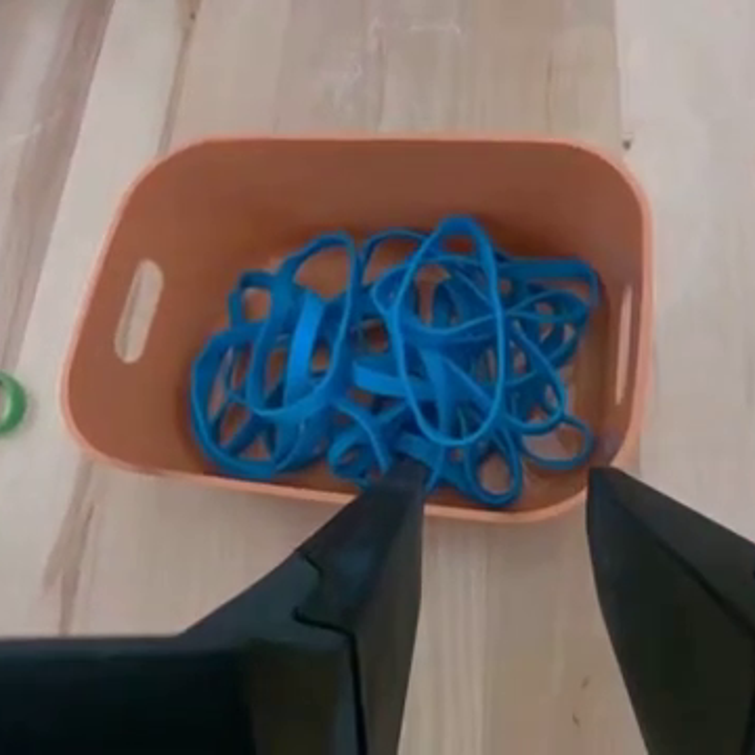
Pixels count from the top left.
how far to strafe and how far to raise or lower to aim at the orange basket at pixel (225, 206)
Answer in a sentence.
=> That's 8.2 cm to the left and 3.0 cm up.
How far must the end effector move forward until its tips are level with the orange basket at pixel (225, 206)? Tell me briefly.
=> Estimated 13.5 cm.
